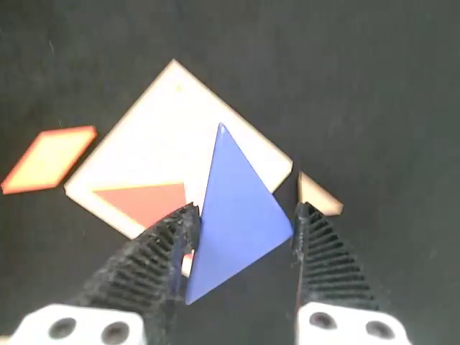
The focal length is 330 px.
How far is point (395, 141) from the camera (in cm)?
28.2
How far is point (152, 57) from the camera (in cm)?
23.3
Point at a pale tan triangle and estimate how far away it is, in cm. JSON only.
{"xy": [312, 193], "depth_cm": 26.7}
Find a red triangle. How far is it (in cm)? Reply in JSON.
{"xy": [146, 204], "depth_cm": 24.5}
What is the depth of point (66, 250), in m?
0.244
